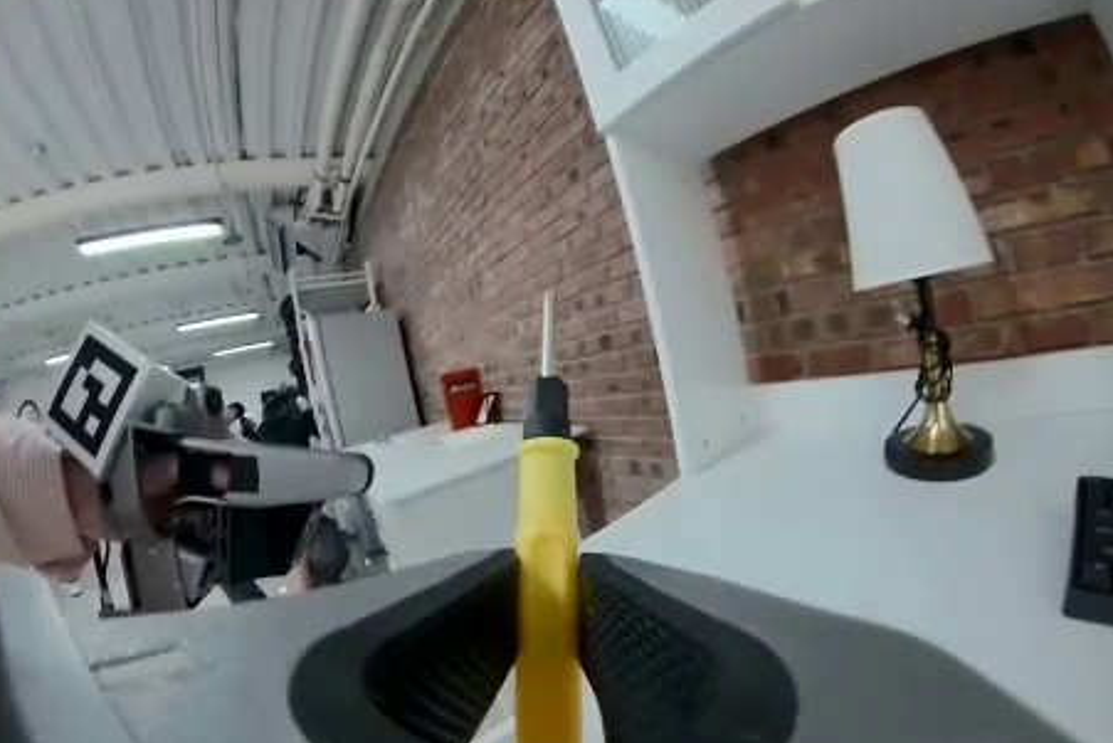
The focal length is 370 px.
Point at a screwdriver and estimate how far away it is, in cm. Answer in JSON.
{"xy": [544, 591], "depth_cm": 10.2}
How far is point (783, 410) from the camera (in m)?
0.581
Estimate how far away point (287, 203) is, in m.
2.806
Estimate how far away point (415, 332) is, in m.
2.250
